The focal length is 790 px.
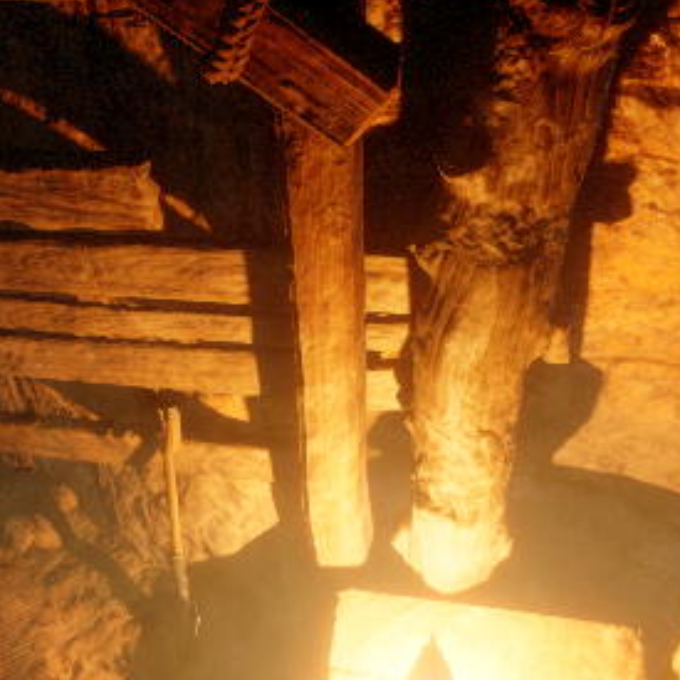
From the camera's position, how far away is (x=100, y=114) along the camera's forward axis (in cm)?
239

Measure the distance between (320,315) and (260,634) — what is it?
194cm

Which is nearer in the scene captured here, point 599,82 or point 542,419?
point 599,82

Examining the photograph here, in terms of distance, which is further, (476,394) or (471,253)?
(476,394)

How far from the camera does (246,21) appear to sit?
1.36 metres

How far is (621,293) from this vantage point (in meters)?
2.97

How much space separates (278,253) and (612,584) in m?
2.50

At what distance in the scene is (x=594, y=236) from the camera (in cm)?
264

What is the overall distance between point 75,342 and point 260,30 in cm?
166

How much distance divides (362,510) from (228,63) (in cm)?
210

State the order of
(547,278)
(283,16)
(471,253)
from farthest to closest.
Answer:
(547,278), (471,253), (283,16)

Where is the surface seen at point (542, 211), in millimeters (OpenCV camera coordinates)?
(432, -288, 1809)

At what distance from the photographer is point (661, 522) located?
4.09 meters

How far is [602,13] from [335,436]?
5.16 ft

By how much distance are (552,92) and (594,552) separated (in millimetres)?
2944

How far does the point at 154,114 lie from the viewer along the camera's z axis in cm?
230

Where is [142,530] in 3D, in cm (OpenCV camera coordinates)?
(-96, 90, 371)

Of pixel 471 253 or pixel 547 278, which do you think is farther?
pixel 547 278

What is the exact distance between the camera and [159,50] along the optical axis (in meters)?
2.15

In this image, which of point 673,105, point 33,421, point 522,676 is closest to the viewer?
point 673,105

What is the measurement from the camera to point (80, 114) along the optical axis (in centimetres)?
243

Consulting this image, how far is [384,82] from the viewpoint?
1478 millimetres

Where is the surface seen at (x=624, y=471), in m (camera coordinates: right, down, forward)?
(1.31, 0.61, 4.02)
